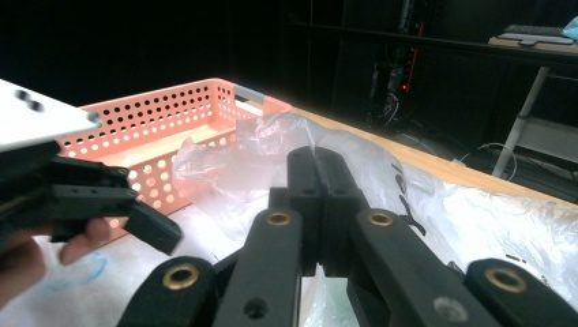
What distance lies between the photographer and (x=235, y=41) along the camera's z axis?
1362mm

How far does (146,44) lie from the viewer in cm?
103.8

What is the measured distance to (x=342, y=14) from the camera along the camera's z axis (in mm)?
1371

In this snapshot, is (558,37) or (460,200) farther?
(558,37)

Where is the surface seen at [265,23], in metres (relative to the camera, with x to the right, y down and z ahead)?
(-0.114, -0.683, 1.446)

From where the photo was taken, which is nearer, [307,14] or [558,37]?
[558,37]

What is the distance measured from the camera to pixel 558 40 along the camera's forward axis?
0.927 m

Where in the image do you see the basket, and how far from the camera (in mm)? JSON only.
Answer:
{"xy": [171, 102], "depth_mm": 493}

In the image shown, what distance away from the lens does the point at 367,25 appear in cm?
151.3

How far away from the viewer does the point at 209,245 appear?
302 mm

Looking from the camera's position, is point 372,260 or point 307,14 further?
point 307,14

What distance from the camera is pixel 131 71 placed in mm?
1026

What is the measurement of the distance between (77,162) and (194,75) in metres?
1.141

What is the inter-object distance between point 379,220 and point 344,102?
159.2cm

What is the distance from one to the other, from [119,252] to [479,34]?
6.489 feet

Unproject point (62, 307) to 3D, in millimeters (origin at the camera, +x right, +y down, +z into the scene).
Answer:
(-189, 120, 246)

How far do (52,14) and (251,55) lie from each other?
2.634 ft

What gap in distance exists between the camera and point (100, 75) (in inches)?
37.70
